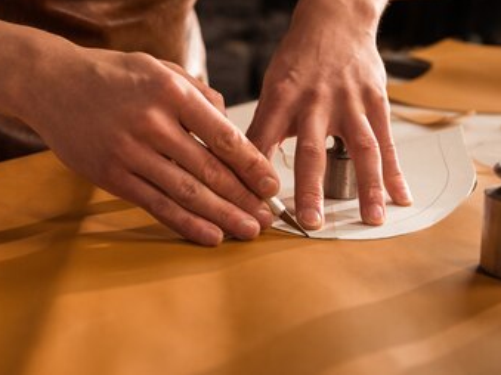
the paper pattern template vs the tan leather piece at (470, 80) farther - the tan leather piece
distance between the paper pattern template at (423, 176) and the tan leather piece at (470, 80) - 1.0 feet
